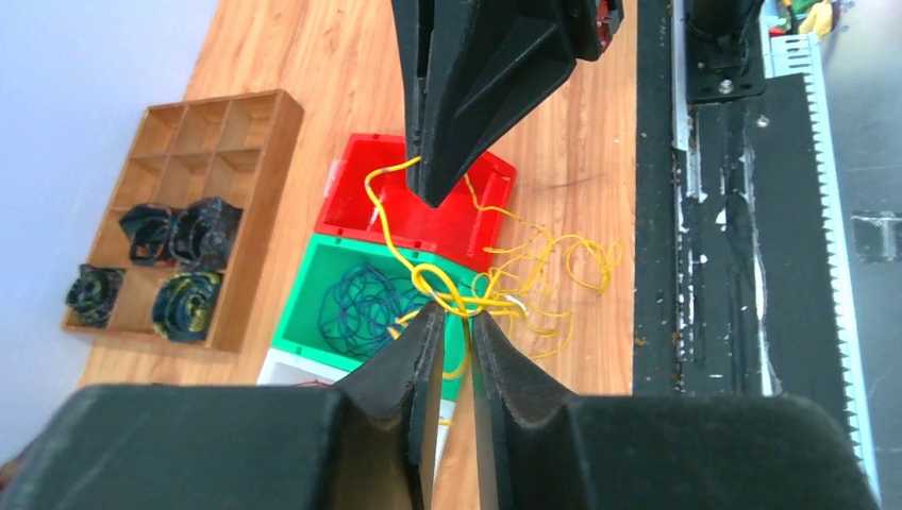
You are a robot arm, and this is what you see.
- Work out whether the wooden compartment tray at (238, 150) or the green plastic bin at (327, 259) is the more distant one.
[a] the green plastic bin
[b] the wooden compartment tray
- [b] the wooden compartment tray
